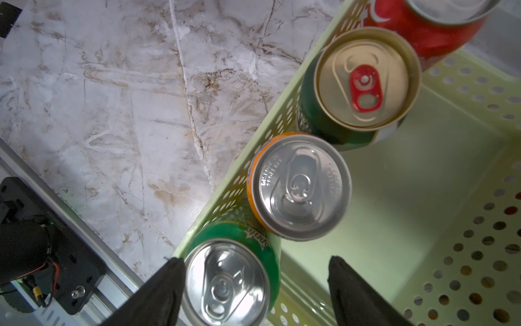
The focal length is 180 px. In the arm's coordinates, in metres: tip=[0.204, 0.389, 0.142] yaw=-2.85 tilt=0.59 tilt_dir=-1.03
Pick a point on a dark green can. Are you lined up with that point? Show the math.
Dark green can: pixel (232, 260)
Going straight down, the gripper lands at: (260, 259)
Gap right in the picture: about -0.016 m
Gap up in the picture: about -0.001 m
Picture right, in the arm's axes = (cos(yaw), sin(yaw)) = (cos(-2.85), sin(-2.85)) = (-0.958, -0.287)
Picture up, in the arm's axes = (-sin(yaw), cos(yaw)) = (0.287, -0.958)
Move = gap right * picture right + gap up * picture up = -0.016 * (-0.958, -0.287) + (-0.001) * (0.287, -0.958) = (0.015, 0.006) m
New position = tip + move = (0.204, 0.389) + (0.015, 0.006) = (0.219, 0.395) m
Distance to move = sqrt(0.015^2 + 0.006^2) = 0.016 m
Lined up (within 0.02 m)? 0.016 < 0.02, so yes
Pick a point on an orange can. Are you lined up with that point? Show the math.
Orange can: pixel (299, 178)
Going straight down, the gripper lands at: (260, 259)
Gap right in the picture: about 0.022 m
Gap up in the picture: about 0.043 m
Picture right, in the arm's axes = (cos(yaw), sin(yaw)) = (cos(-2.85), sin(-2.85)) = (-0.958, -0.287)
Picture up, in the arm's axes = (-sin(yaw), cos(yaw)) = (0.287, -0.958)
Move = gap right * picture right + gap up * picture up = 0.022 * (-0.958, -0.287) + 0.043 * (0.287, -0.958) = (-0.009, -0.048) m
New position = tip + move = (0.204, 0.389) + (-0.009, -0.048) = (0.195, 0.341) m
Distance to move = sqrt((-0.009)^2 + (-0.048)^2) = 0.049 m
Lined up (within 0.02 m)? 0.049 >= 0.02, so no
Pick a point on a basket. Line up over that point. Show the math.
Basket: pixel (427, 234)
Going straight down, the gripper lands at: (260, 259)
Gap right in the picture: about 0.160 m
Gap up in the picture: about -0.008 m (measured in the arm's xy plane; from this camera angle, the point appears above the landing spot)
Picture right, in the arm's axes = (cos(yaw), sin(yaw)) = (cos(-2.85), sin(-2.85)) = (-0.958, -0.287)
Picture up, in the arm's axes = (-sin(yaw), cos(yaw)) = (0.287, -0.958)
Move = gap right * picture right + gap up * picture up = 0.160 * (-0.958, -0.287) + (-0.008) * (0.287, -0.958) = (-0.156, -0.038) m
New position = tip + move = (0.204, 0.389) + (-0.156, -0.038) = (0.048, 0.351) m
Distance to move = sqrt((-0.156)^2 + (-0.038)^2) = 0.161 m
Already lined up (within 0.02 m)? 0.161 >= 0.02, so no
